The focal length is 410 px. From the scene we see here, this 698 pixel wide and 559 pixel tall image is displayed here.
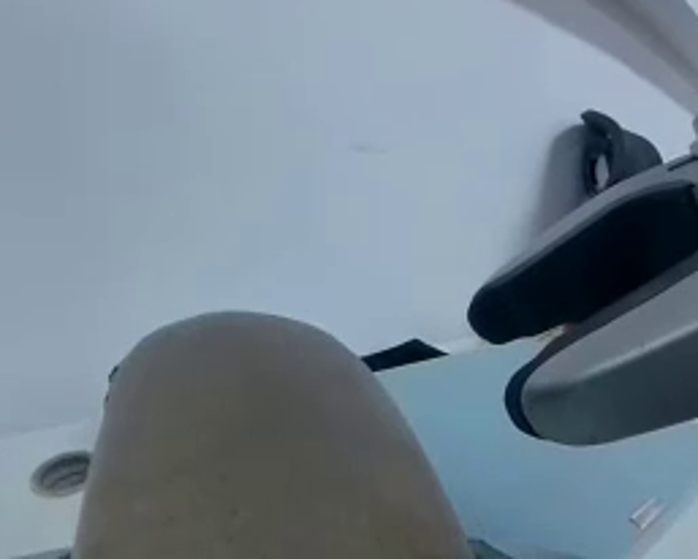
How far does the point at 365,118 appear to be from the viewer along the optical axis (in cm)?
55.2

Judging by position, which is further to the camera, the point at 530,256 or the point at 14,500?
the point at 14,500

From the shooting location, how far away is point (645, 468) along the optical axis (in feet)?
0.73

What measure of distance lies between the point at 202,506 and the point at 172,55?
48.0 cm

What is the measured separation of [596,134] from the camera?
766mm

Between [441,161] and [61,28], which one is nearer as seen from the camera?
[61,28]

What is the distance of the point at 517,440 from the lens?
25.5 cm

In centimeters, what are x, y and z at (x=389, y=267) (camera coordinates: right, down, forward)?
(6.1, -1.9, 62.5)

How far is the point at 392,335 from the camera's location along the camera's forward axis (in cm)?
65.9

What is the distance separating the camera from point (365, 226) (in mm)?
587

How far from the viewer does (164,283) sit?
450mm

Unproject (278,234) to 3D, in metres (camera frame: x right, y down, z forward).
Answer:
(-0.089, -0.058, 0.519)

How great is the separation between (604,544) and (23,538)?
380 millimetres

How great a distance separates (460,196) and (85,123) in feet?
1.78

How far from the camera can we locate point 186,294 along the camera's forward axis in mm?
468

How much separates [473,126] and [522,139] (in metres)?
0.13

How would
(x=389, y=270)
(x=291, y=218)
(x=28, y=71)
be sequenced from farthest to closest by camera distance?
(x=389, y=270) → (x=291, y=218) → (x=28, y=71)

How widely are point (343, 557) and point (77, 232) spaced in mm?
451

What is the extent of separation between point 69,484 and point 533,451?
1.209 feet

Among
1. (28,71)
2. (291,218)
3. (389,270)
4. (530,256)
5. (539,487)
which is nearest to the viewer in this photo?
(530,256)

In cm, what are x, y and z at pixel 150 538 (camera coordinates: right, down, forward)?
(-3.4, 4.6, 5.8)

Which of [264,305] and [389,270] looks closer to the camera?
[264,305]

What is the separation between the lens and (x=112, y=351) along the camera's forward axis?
0.43 meters
